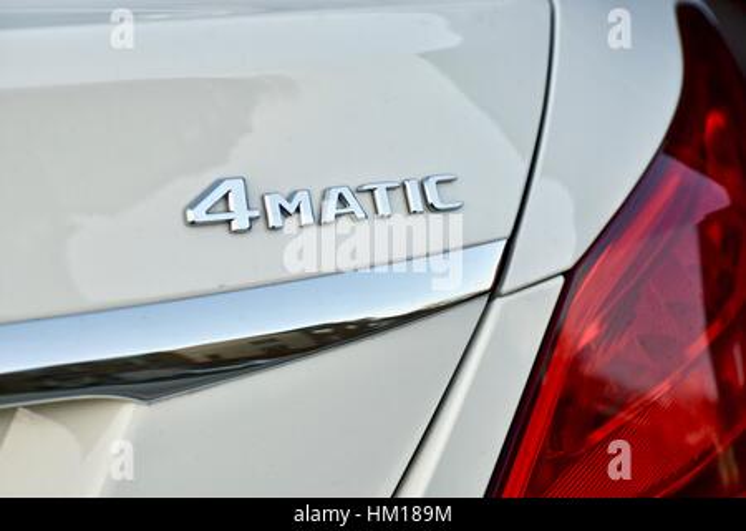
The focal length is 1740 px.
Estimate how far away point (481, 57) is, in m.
1.08
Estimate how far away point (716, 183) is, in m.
1.09
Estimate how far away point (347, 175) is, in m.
1.05
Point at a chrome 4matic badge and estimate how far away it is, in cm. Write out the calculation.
Position in the image: (300, 201)
Endpoints: (184, 211), (460, 201)
Apparent span = sqrt((460 - 184)^2 + (211 - 201)^2) = 276 px
True span ≈ 16.5 cm
Depth = focal length * true span / apparent span = 1740 * 16.5 / 276 = 104.0 cm
